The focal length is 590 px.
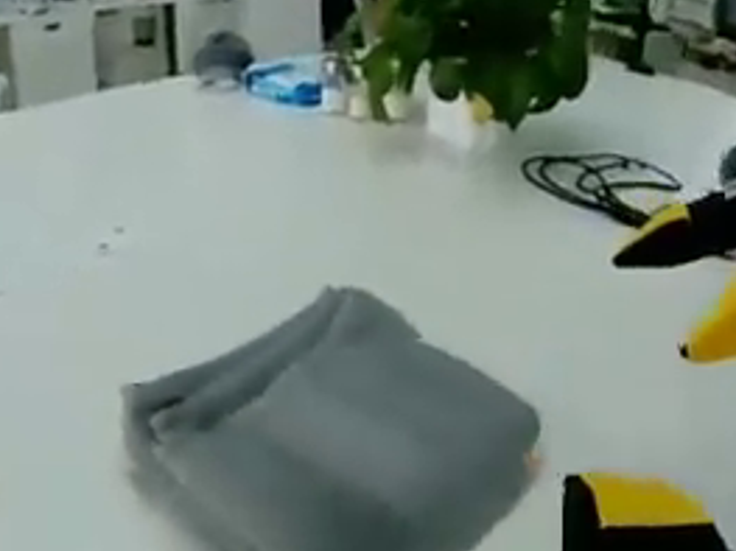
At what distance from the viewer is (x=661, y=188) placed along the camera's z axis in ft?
2.495

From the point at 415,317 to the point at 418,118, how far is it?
0.519 meters

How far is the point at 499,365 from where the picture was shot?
428mm

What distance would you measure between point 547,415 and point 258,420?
0.633 ft

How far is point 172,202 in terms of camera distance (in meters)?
0.619

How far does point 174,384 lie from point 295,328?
3.56 inches

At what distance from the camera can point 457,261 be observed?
556 mm

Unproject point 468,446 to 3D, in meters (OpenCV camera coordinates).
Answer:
(0.057, 0.096, 0.321)

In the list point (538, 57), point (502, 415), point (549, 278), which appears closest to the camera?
point (502, 415)

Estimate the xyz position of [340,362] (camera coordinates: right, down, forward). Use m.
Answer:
(-0.017, 0.054, 0.369)

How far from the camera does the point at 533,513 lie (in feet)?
1.031

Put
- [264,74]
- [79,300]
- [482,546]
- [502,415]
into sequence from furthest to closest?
[264,74] → [79,300] → [502,415] → [482,546]

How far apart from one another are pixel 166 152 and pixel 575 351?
1.875ft

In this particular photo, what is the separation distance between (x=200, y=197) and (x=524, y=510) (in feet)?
1.569

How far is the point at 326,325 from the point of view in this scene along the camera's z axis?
1.282 feet

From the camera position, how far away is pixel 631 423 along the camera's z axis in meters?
0.379

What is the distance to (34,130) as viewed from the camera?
0.806m

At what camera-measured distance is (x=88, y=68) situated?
246.2cm

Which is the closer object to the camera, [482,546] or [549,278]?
[482,546]

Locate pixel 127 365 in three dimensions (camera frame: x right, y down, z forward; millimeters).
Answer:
(-167, 66, 390)

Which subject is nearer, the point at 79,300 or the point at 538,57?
the point at 79,300

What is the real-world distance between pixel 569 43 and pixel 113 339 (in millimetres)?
634
